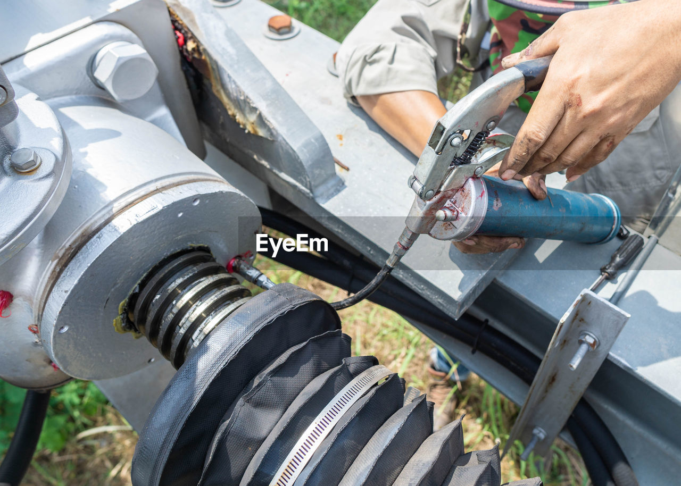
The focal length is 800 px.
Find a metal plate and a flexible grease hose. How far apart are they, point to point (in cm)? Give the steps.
Metal plate: at (558, 371), depth ≈ 88.4 cm
Flexible grease hose: at (383, 271), depth ≈ 83.6 cm
Gap across the image ≈ 22.7 cm
Depth gap = 88.4 − 83.6 = 4.8 cm
Straight-line distance = √(gap across the image² + depth gap²) = √(22.7² + 4.8²) = 23.2 cm
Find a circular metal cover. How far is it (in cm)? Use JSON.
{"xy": [126, 265], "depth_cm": 75.2}
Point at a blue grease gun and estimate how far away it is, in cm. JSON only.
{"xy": [487, 196], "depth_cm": 79.8}
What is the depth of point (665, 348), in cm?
82.3
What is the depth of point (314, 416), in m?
0.688
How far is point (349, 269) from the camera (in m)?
1.010
